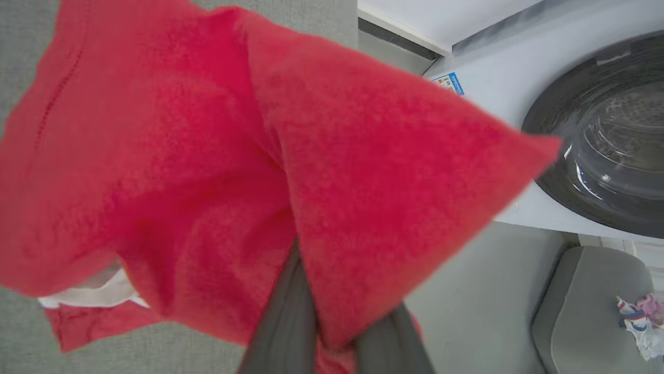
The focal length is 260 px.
the depth at the point at column 307, row 20? Answer: 205 millimetres
the depth at the point at column 313, row 16? Answer: 208 millimetres
the depth at the point at column 199, row 342? Answer: 169 millimetres
the depth at the point at column 66, row 359? Answer: 133 millimetres
Please estimate how far the point at column 307, row 20 lies from the point at column 199, row 342. Answer: 254 millimetres
